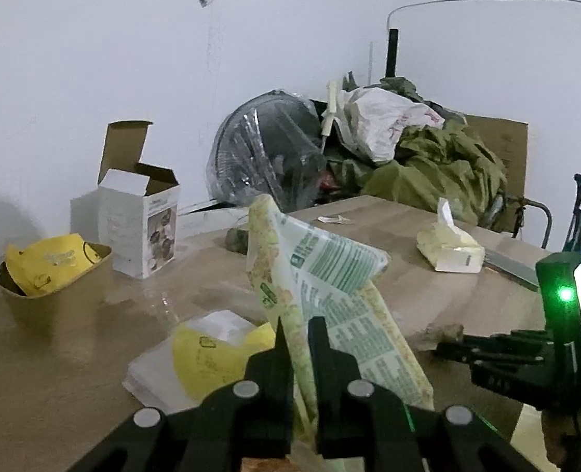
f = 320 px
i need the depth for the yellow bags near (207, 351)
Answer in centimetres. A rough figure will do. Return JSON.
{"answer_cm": 20}

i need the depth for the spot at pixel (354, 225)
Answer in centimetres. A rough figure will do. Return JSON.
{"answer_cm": 70}

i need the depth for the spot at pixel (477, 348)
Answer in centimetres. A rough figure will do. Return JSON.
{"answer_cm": 24}

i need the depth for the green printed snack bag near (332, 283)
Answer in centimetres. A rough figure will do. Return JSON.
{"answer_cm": 14}

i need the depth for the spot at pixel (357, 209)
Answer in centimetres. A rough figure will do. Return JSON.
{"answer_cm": 82}

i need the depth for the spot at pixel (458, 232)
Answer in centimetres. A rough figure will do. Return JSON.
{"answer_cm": 51}

